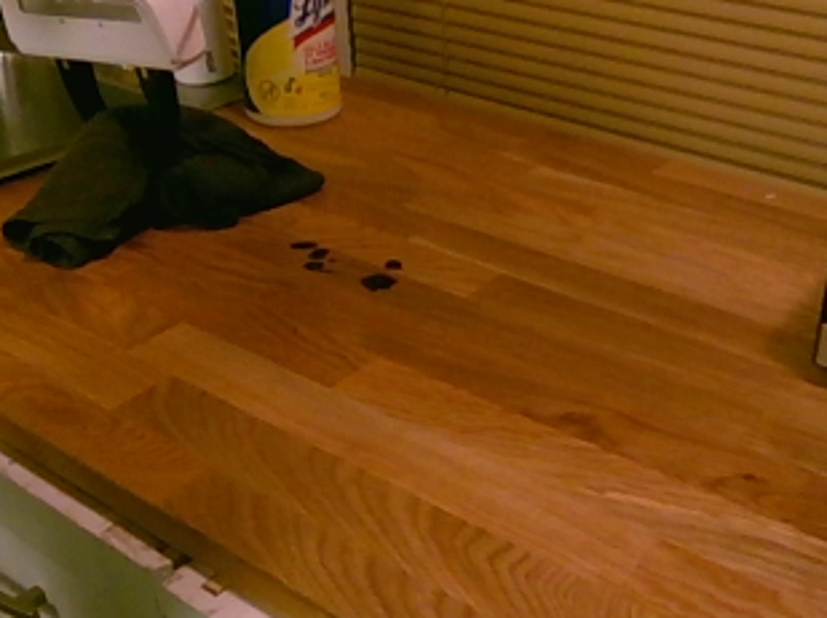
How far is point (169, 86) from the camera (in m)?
0.892
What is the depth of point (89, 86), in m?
0.938
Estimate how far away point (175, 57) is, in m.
0.840
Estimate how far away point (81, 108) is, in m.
0.943
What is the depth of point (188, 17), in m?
0.843
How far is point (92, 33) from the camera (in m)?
0.872
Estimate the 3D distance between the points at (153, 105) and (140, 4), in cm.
10.1
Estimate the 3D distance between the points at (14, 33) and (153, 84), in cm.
15.0
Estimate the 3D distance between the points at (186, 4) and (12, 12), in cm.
18.2
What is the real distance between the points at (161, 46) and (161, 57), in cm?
1.0
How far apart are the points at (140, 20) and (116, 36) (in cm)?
3.6
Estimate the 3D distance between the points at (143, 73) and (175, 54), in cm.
5.7
